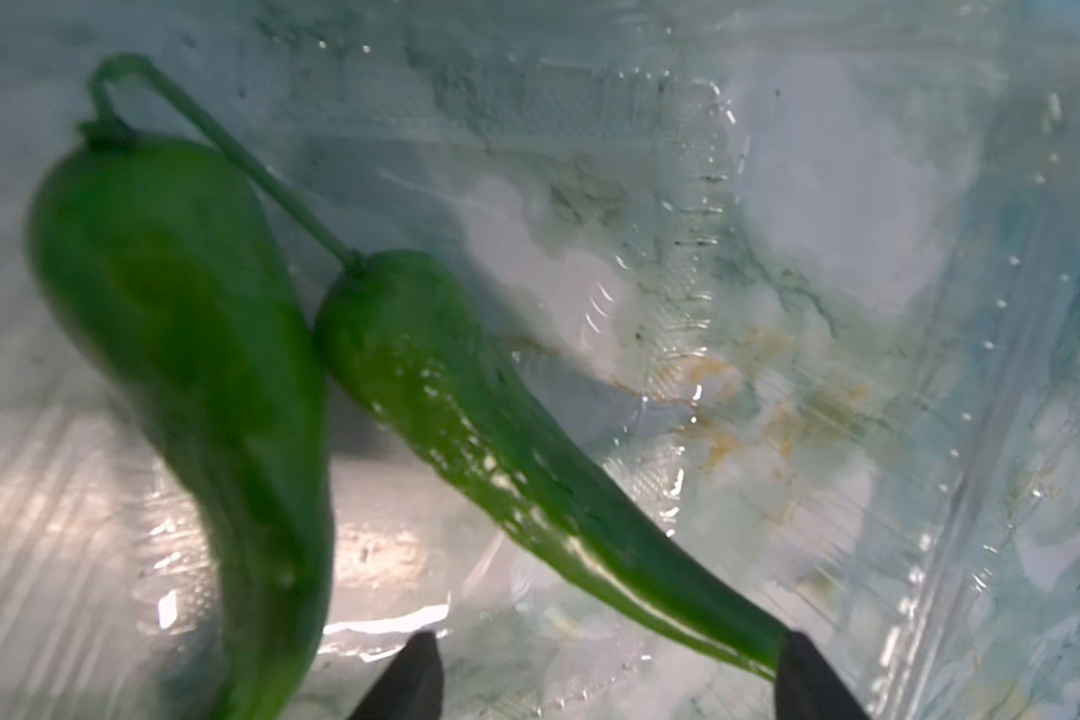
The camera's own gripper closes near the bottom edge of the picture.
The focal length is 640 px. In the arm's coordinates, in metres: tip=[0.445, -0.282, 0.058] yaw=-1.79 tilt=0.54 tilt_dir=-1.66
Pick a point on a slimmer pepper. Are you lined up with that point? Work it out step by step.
Slimmer pepper: at (492, 460)
Spot straight below the gripper: (490, 507)
Gap right in the picture ~ -0.007 m
Gap up in the picture ~ 0.026 m
Picture right, in the arm's axes = (cos(yaw), sin(yaw)) = (cos(-1.79), sin(-1.79)) = (-0.217, -0.976)
Picture up, in the arm's axes = (-sin(yaw), cos(yaw)) = (0.976, -0.217)
Move = gap right * picture right + gap up * picture up = -0.007 * (-0.217, -0.976) + 0.026 * (0.976, -0.217) = (0.027, 0.001) m
Goal = tip + move = (0.445, -0.282) + (0.027, 0.001) = (0.472, -0.281) m
Length of the move = sqrt(0.027**2 + 0.001**2) = 0.027 m
Lined up (within 0.02 m)? 0.027 >= 0.02, so no
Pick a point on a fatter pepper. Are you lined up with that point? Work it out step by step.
Fatter pepper: at (183, 358)
Spot straight below the gripper: (490, 507)
Gap right in the picture ~ -0.042 m
Gap up in the picture ~ 0.050 m
Picture right, in the arm's axes = (cos(yaw), sin(yaw)) = (cos(-1.79), sin(-1.79)) = (-0.217, -0.976)
Picture up, in the arm's axes = (-sin(yaw), cos(yaw)) = (0.976, -0.217)
Move = gap right * picture right + gap up * picture up = -0.042 * (-0.217, -0.976) + 0.050 * (0.976, -0.217) = (0.058, 0.030) m
Goal = tip + move = (0.445, -0.282) + (0.058, 0.030) = (0.503, -0.252) m
Length of the move = sqrt(0.058**2 + 0.030**2) = 0.065 m
Lined up (within 0.02 m)? 0.065 >= 0.02, so no
